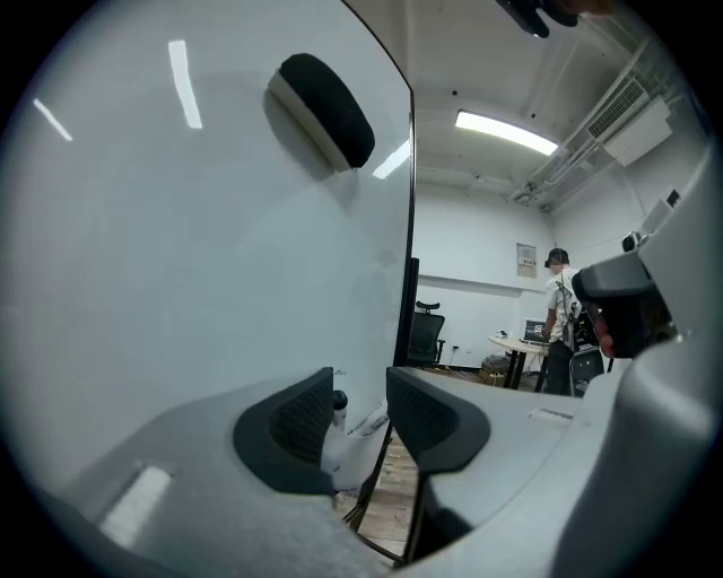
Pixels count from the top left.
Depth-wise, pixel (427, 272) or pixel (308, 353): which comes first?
Pixel (308, 353) is closer to the camera.
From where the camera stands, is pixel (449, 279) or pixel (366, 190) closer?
Pixel (366, 190), by the look of it.
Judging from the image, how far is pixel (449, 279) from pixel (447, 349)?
They're about 112 cm apart.
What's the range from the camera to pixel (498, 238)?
Pixel (498, 238) sits about 237 cm away.
